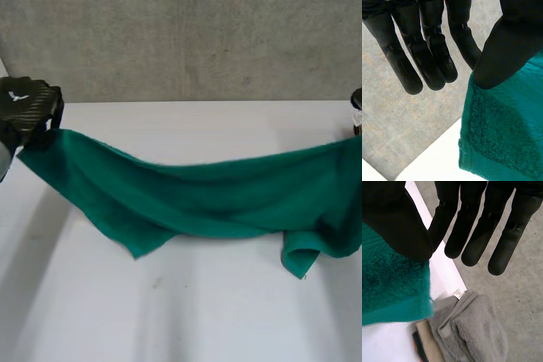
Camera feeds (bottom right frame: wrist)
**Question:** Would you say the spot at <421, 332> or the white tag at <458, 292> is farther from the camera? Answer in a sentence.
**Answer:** Out of the spot at <421, 332> and the white tag at <458, 292>, the one further from the camera is the white tag at <458, 292>.

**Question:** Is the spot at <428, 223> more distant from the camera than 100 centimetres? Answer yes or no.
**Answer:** no

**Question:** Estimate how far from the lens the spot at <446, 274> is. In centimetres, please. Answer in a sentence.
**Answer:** In this image, the depth of the spot at <446, 274> is roughly 63.7 centimetres.

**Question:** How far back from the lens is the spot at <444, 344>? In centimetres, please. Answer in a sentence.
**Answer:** The spot at <444, 344> appears at a camera distance of 29.2 centimetres.

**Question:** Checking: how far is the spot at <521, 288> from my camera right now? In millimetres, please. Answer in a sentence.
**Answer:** The estimated depth of the spot at <521, 288> from the camera is 652 millimetres.

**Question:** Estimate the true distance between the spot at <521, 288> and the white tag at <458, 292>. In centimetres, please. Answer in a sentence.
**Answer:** The 3D distance between the spot at <521, 288> and the white tag at <458, 292> comes to 38.0 centimetres.

